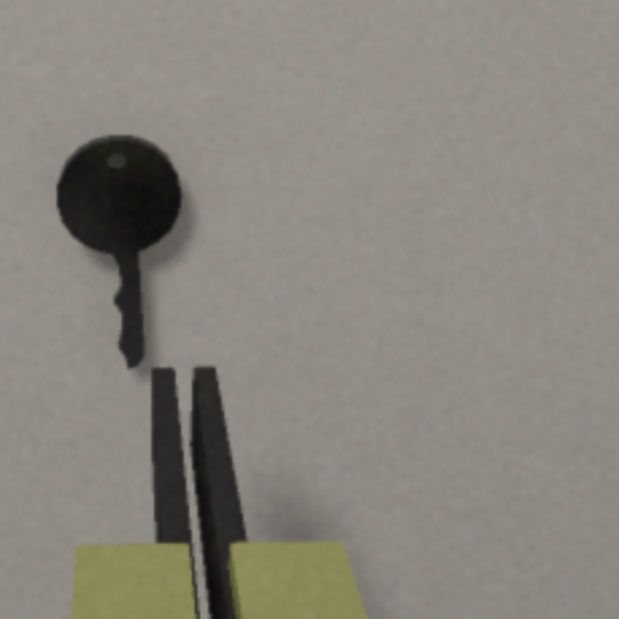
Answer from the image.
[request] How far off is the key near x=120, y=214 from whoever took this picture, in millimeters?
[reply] about 132 mm
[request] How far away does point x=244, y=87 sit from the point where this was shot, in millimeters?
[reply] about 128 mm
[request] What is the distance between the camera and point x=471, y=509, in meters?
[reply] about 0.210 m
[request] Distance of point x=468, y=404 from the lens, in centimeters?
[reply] about 18.8 cm
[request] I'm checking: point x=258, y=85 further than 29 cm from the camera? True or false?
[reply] false
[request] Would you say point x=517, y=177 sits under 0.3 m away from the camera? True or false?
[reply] true
